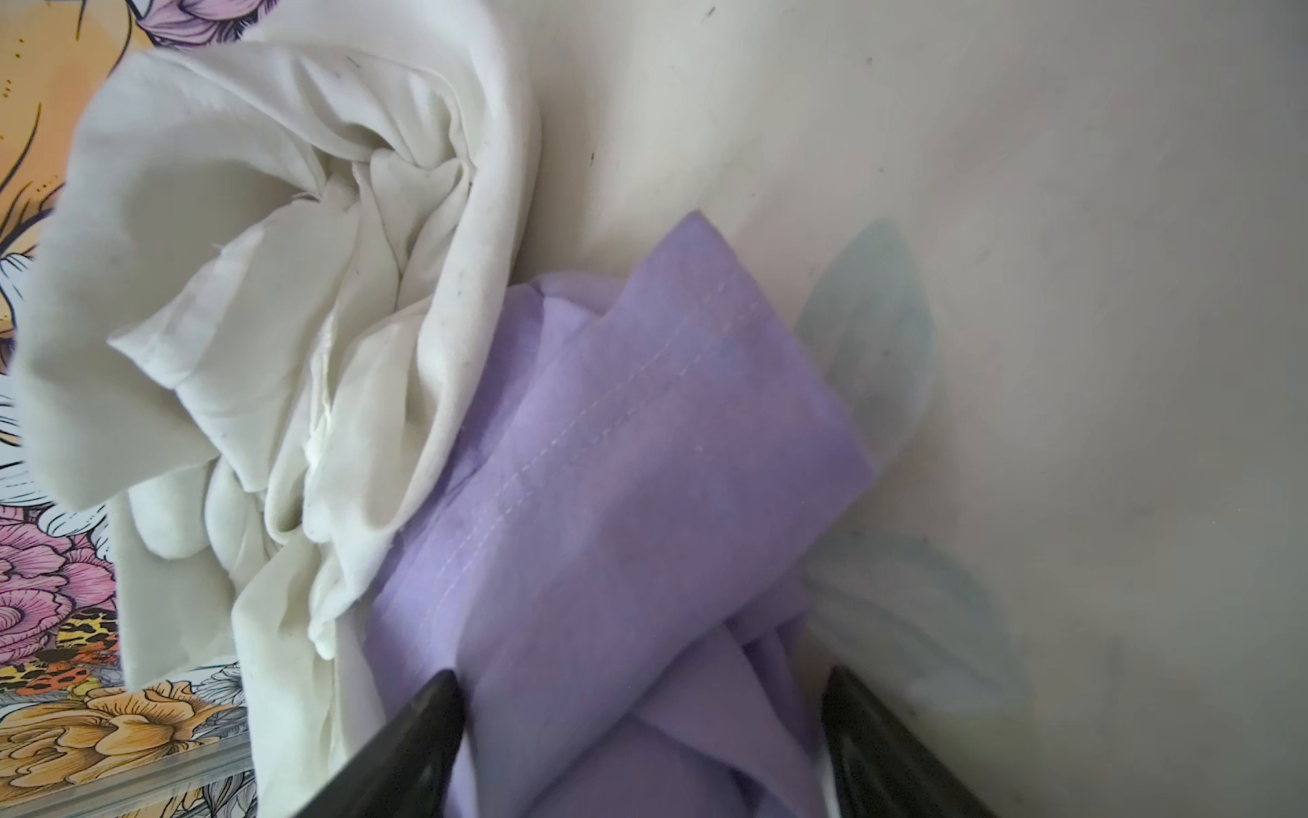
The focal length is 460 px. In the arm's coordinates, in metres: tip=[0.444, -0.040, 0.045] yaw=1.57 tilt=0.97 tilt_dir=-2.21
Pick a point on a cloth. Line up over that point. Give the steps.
Cloth: at (588, 574)
Where the gripper would land: (636, 695)
Offset right in the picture ≈ 0.009 m (as if seen from straight overhead; perspective puts the point's pixel left of the landing spot)
Offset up in the picture ≈ 0.028 m
Picture right, in the arm's axes = (cos(yaw), sin(yaw)) = (cos(1.57), sin(1.57)) = (0.001, 1.000)
Picture up, in the arm's axes = (-sin(yaw), cos(yaw)) = (-1.000, 0.001)
Move = offset right × picture right + offset up × picture up = 0.009 × (0.001, 1.000) + 0.028 × (-1.000, 0.001) = (-0.028, 0.009) m
Target = tip + move = (0.444, -0.040) + (-0.028, 0.009) = (0.416, -0.031) m
Length of the move = √((-0.028)² + 0.009²) = 0.029 m
Lined up already (within 0.02 m)? 0.029 ≥ 0.02, so no
